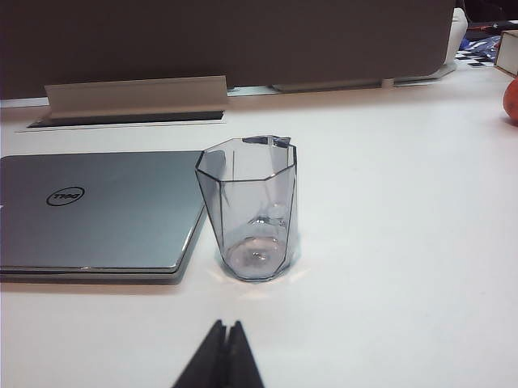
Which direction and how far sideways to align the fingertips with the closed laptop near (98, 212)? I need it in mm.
left: 169 mm

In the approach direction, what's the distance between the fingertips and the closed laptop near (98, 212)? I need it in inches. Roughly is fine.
about 10 in

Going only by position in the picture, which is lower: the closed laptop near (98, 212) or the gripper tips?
the gripper tips

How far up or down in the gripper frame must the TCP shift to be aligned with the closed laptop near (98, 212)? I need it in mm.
down: 137 mm

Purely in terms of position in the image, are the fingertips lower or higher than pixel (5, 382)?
higher

